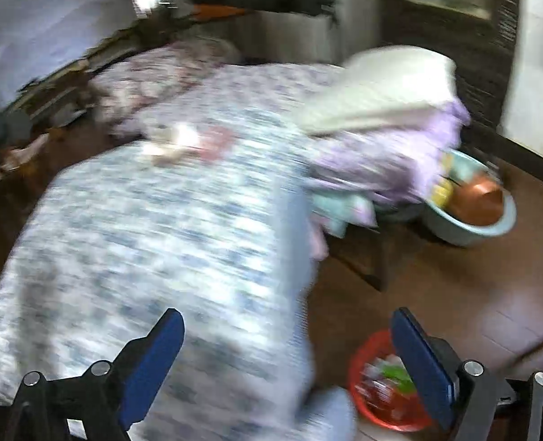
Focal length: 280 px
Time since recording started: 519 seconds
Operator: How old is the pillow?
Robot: Can't tell from the photo
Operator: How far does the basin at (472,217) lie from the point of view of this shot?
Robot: 68.0 centimetres
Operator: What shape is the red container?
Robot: Round
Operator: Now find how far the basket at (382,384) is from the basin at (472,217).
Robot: 55.8 centimetres
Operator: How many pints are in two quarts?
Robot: Four pints
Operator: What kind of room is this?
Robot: Looks like a bedroom
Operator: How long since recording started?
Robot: It has been 519 seconds since recording started.
